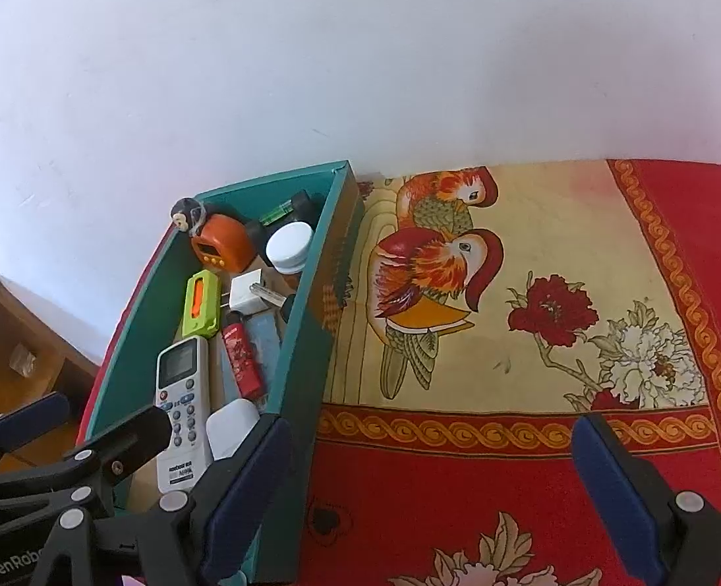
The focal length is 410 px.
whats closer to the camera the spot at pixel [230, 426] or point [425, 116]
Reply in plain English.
Between the spot at pixel [230, 426] and point [425, 116], the one that comes first in depth is the spot at pixel [230, 426].
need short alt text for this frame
Gripper over box of small items on patterned cloth
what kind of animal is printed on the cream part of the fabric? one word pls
Birds
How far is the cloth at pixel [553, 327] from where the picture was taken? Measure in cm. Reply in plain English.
The depth of the cloth at pixel [553, 327] is 22.9 cm.
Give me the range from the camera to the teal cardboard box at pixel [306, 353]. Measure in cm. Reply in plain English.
The teal cardboard box at pixel [306, 353] appears at a camera distance of 23.8 cm.
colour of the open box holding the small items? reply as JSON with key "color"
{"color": "teal"}
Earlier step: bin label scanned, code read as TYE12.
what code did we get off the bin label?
TYE12
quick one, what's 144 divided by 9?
16
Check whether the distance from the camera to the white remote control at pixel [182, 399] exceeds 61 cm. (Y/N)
N
